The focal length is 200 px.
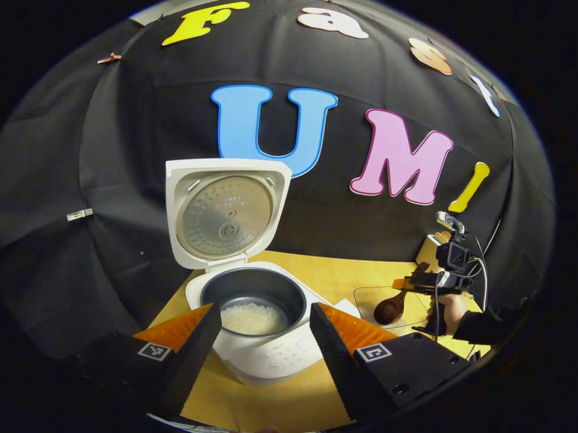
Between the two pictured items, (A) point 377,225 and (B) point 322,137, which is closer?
(B) point 322,137

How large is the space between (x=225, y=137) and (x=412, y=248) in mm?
830

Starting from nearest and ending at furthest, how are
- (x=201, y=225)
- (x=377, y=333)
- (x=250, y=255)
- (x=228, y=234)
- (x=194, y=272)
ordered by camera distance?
(x=377, y=333)
(x=201, y=225)
(x=228, y=234)
(x=250, y=255)
(x=194, y=272)

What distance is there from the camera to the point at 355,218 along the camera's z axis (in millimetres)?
618

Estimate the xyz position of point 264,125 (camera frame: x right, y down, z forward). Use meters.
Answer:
(-0.060, -0.272, 0.455)

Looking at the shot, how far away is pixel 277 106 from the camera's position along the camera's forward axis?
427mm

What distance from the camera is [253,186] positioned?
0.337 m

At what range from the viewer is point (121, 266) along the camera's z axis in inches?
19.34

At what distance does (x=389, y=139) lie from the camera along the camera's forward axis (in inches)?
18.02

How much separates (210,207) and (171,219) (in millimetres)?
71

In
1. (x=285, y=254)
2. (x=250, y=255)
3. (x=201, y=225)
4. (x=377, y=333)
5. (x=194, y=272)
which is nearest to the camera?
(x=377, y=333)

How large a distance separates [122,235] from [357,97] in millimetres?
900

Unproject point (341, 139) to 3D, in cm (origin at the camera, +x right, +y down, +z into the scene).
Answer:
(14.7, -23.5, 47.4)

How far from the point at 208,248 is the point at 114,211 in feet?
1.504

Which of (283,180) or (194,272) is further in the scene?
(194,272)

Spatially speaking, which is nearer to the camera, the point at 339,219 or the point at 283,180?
the point at 283,180

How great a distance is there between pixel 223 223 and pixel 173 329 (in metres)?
0.269

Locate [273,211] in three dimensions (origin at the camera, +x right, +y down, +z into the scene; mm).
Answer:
(-34, -11, 406)

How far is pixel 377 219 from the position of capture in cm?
61.4

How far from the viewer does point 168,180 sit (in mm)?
227

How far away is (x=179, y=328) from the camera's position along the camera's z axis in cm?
8.7

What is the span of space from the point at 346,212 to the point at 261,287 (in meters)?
0.372

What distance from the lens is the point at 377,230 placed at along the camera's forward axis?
64.1cm
